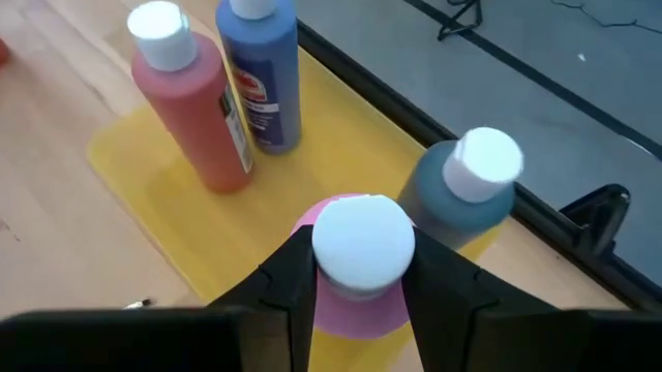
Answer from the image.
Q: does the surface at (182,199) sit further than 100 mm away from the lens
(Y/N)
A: Y
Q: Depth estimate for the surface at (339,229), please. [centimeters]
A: Around 8.8 cm
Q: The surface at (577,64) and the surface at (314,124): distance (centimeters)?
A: Around 176.5 cm
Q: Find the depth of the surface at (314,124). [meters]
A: Around 0.337 m
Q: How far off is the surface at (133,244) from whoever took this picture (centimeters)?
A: Around 27.9 cm
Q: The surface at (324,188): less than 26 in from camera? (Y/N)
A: Y
